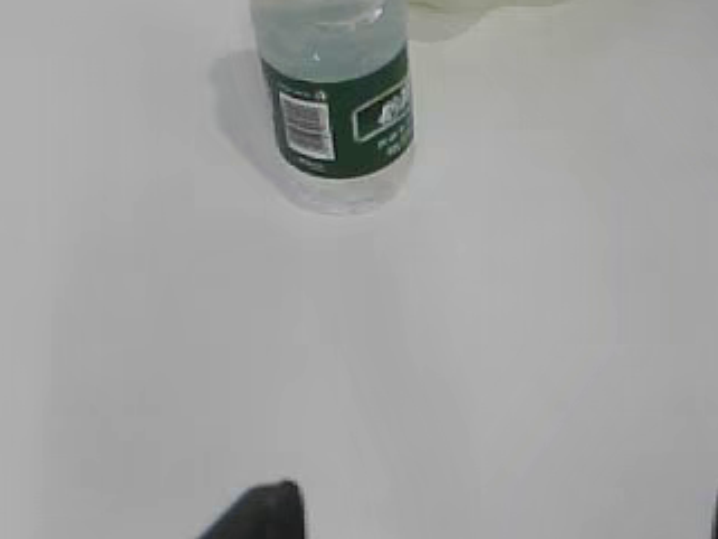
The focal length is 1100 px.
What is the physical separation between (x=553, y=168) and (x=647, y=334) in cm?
9.8

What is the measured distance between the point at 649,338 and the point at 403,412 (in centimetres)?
10.1

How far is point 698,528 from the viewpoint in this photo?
37.1 cm

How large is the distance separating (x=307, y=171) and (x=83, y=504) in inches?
6.15

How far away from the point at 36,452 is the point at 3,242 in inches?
4.30

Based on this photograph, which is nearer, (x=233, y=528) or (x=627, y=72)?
(x=233, y=528)

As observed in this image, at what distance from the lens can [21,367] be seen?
44.3cm

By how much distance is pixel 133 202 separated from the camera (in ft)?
1.625

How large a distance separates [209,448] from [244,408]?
2.0 centimetres

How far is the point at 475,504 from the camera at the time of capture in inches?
15.16

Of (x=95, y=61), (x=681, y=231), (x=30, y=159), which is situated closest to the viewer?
(x=681, y=231)

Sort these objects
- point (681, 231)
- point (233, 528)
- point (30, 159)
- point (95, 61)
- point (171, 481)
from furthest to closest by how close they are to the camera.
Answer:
point (95, 61) > point (30, 159) > point (681, 231) > point (171, 481) > point (233, 528)

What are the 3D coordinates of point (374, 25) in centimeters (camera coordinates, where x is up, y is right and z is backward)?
(9.1, 0.6, -41.2)

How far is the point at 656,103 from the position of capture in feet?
1.663

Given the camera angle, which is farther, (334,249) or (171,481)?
(334,249)

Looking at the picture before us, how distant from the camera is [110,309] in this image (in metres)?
0.457

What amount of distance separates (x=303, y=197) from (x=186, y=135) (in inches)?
2.90

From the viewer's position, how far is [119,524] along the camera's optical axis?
39.6 cm

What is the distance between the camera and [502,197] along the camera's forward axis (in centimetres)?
47.7

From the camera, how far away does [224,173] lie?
50.1cm

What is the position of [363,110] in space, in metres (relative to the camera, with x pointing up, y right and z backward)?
(0.062, 0.002, -0.434)

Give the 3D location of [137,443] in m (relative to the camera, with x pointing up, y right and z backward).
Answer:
(-0.064, -0.080, -0.415)

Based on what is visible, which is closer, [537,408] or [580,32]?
[537,408]
